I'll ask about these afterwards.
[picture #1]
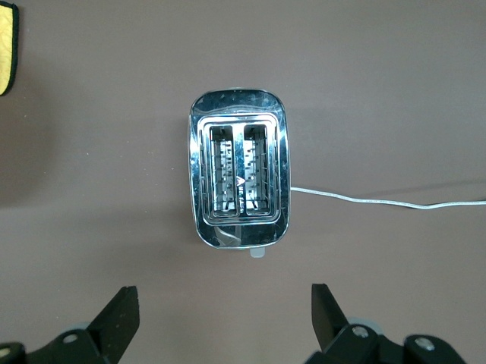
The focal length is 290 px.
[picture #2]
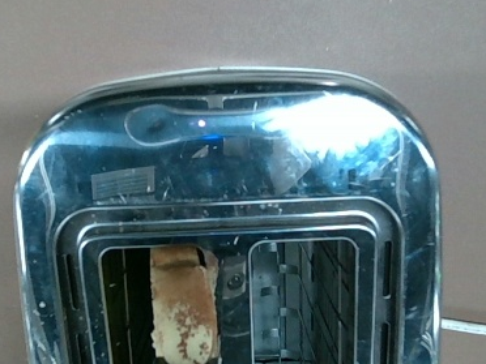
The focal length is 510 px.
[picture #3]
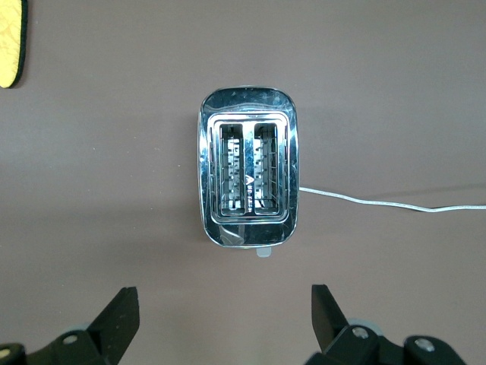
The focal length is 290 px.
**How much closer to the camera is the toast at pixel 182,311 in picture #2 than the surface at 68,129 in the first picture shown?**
461 mm

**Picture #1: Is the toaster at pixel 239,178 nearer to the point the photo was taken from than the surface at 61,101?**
yep

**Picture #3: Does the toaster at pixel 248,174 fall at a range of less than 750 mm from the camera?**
yep

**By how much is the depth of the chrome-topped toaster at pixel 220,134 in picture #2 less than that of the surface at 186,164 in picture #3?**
461 mm

